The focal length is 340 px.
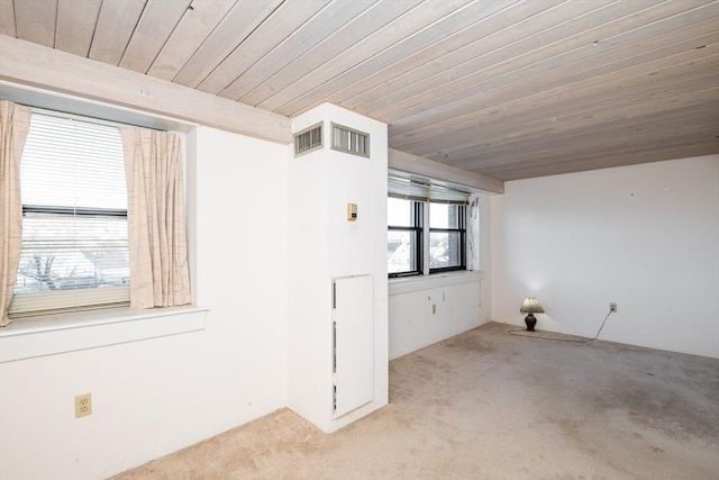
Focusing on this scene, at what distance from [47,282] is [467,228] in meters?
4.82

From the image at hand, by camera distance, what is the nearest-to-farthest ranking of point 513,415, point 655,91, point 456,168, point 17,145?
1. point 17,145
2. point 655,91
3. point 513,415
4. point 456,168

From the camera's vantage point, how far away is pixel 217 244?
2307 mm

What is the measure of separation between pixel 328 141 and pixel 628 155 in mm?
3544

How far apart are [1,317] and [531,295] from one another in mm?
5476

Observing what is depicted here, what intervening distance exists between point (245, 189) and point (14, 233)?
123cm

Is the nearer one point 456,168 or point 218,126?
point 218,126

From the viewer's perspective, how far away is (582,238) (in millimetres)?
4594

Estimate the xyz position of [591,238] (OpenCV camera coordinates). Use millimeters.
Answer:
(3103, -15, 4535)

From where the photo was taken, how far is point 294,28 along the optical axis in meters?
1.50

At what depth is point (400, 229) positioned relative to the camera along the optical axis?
165 inches

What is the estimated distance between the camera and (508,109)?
7.98ft

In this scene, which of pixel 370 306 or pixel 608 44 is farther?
pixel 370 306

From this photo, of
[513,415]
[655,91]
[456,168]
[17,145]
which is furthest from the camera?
[456,168]

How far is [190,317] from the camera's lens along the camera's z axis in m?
2.18

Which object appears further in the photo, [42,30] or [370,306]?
[370,306]

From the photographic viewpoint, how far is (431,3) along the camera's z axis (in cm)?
134

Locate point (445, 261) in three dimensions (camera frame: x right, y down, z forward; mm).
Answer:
(1280, 318, 5051)

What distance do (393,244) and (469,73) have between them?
249cm

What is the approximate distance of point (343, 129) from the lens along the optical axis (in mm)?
2391

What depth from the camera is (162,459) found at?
2.03 meters

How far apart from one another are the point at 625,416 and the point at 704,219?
110 inches

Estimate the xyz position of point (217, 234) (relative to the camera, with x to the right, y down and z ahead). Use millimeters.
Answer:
(-966, -38, 2305)
